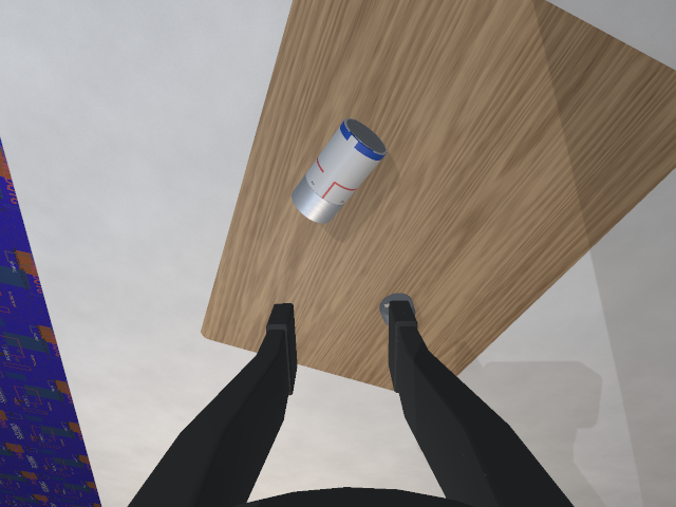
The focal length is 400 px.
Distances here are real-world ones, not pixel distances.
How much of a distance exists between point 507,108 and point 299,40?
10.4 cm

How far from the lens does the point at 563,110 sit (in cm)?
19.3

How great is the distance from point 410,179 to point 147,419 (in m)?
0.37

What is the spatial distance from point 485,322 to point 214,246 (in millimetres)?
198

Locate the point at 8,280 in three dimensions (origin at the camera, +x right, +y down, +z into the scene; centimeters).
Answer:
(-98.3, 8.0, 118.8)

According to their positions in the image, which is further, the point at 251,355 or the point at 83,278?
the point at 251,355

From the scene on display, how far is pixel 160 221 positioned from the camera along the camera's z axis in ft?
0.82

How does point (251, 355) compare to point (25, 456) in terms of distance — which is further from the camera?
point (25, 456)

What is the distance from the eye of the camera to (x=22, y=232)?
1.07 meters

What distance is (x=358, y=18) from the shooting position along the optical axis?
0.17 m

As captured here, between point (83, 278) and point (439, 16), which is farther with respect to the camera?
point (83, 278)

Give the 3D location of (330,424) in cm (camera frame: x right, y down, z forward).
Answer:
(-0.8, 17.1, 39.8)

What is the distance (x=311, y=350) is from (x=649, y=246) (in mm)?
240

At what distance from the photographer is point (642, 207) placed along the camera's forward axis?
227 millimetres

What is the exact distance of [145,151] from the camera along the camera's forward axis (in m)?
0.22

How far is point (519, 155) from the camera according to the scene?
20.9cm

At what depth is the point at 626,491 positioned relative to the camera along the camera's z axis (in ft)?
1.51

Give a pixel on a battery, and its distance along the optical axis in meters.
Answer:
(338, 171), 0.192 meters
